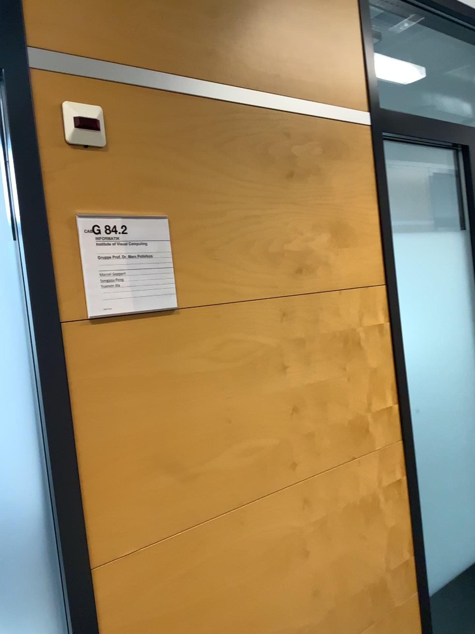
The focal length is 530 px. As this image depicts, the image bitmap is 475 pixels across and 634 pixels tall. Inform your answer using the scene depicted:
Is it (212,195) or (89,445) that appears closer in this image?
(89,445)

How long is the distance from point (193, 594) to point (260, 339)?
0.62 meters

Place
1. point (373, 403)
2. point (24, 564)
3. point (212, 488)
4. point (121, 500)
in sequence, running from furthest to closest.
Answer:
point (373, 403), point (212, 488), point (121, 500), point (24, 564)

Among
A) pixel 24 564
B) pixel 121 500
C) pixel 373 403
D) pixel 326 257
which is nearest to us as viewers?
pixel 24 564

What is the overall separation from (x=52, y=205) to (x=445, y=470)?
62.8 inches

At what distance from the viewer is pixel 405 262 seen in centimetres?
186

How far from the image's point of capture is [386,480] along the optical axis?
65.2 inches

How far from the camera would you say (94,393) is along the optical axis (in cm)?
108

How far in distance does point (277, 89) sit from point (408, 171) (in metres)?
3.48

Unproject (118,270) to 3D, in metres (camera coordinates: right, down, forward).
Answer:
(-0.25, -0.09, 1.12)

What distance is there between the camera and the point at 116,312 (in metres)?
1.12

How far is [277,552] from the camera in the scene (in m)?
1.36

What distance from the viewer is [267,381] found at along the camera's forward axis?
54.0 inches

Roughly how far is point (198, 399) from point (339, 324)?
1.74 ft

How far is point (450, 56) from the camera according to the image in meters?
4.12

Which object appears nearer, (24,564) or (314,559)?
(24,564)

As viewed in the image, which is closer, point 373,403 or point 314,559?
point 314,559

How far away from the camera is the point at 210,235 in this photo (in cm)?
128

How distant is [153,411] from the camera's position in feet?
3.82

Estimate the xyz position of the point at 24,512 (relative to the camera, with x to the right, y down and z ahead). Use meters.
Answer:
(-0.41, 0.39, 1.01)

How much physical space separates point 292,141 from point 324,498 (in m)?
1.00

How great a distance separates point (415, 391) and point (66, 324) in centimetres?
129

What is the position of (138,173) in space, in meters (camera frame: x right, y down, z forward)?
(-0.22, -0.30, 1.17)
